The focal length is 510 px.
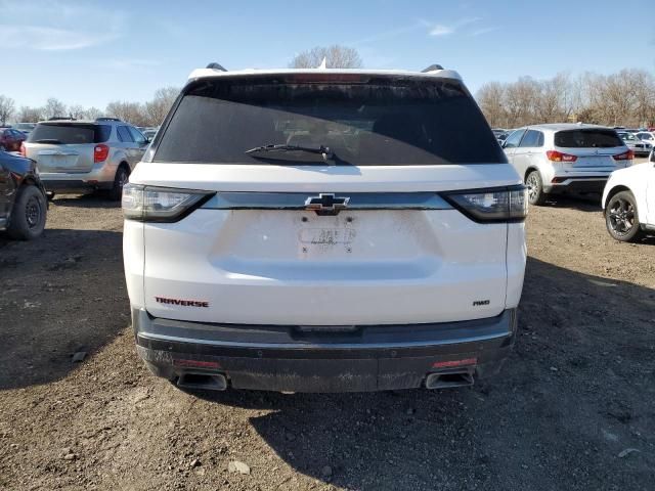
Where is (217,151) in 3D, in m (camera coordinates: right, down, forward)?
(-0.50, -0.43, 2.34)

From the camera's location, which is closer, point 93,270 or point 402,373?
point 402,373

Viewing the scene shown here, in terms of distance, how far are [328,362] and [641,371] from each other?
2643 millimetres

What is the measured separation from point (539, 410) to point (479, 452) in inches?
24.9

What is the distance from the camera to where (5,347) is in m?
3.92

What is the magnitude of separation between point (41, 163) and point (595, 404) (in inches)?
444

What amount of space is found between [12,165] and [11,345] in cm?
424

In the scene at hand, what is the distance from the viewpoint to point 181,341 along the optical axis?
2303mm

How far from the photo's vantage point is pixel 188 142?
2.41m

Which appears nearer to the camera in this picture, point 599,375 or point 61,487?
point 61,487

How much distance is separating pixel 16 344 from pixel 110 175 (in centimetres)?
810

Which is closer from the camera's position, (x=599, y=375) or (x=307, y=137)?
(x=307, y=137)

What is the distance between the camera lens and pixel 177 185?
2.25 metres

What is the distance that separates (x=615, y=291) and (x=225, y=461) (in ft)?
15.1

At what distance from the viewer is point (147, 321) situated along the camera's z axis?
94.2 inches

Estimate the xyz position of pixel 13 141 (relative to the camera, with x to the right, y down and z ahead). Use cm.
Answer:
(-1370, -454, 2236)

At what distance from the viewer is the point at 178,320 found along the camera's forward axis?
7.70 feet

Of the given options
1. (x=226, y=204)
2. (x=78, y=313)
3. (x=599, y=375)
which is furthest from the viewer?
(x=78, y=313)

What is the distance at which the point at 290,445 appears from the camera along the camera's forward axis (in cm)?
282

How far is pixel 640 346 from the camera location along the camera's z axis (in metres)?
4.07

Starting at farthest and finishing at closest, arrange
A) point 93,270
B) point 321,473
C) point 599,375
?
point 93,270 > point 599,375 > point 321,473

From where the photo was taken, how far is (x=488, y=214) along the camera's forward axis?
2303 millimetres

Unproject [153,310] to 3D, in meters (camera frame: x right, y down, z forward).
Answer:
(-0.81, 0.30, 2.37)
